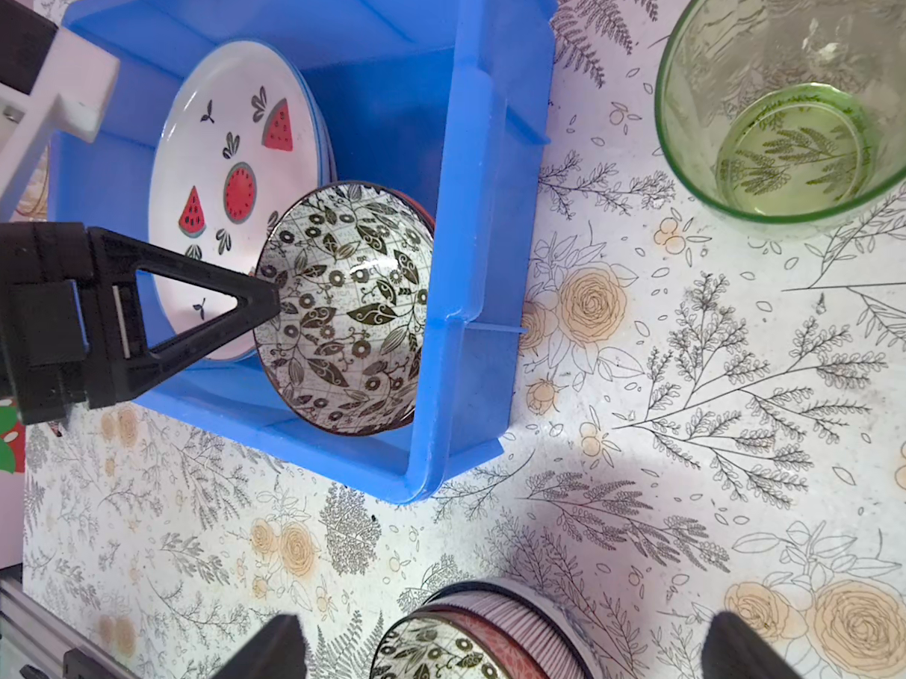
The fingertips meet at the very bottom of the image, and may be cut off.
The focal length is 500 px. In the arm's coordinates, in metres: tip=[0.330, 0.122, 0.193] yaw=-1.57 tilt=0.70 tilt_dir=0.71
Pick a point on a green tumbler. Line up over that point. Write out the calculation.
Green tumbler: at (819, 71)
Spot straight below the gripper: (670, 480)
Error right in the picture ≈ 0.068 m
Error up in the picture ≈ 0.174 m
Picture right, in the arm's axes = (cos(yaw), sin(yaw)) = (cos(-1.57), sin(-1.57)) = (0.001, -1.000)
Picture up, in the arm's axes = (-sin(yaw), cos(yaw)) = (1.000, 0.001)
Move = error right × picture right + error up × picture up = 0.068 × (0.001, -1.000) + 0.174 × (1.000, 0.001) = (0.174, -0.068) m
Goal = tip + move = (0.330, 0.122) + (0.174, -0.068) = (0.504, 0.054) m
Length of the move = √(0.174² + (-0.068)²) = 0.187 m
Lined up already (within 0.02 m)? 0.187 ≥ 0.02, so no
